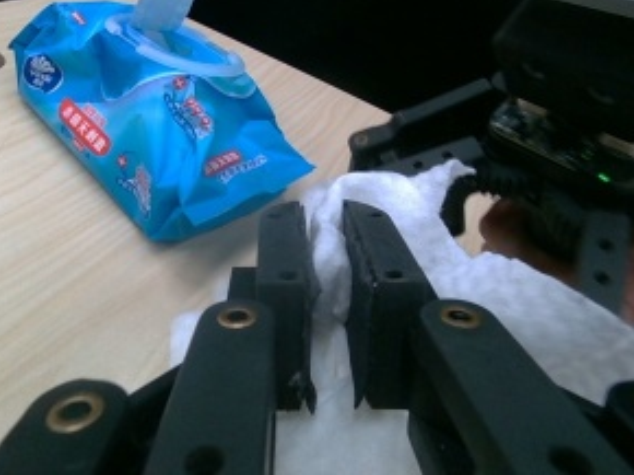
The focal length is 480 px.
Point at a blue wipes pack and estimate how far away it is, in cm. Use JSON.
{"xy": [147, 97], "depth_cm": 26.8}
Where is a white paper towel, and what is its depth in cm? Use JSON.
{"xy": [593, 353], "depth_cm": 9.1}
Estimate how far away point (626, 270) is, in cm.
12.3
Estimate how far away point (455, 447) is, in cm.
6.7
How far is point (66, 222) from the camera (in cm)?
27.6
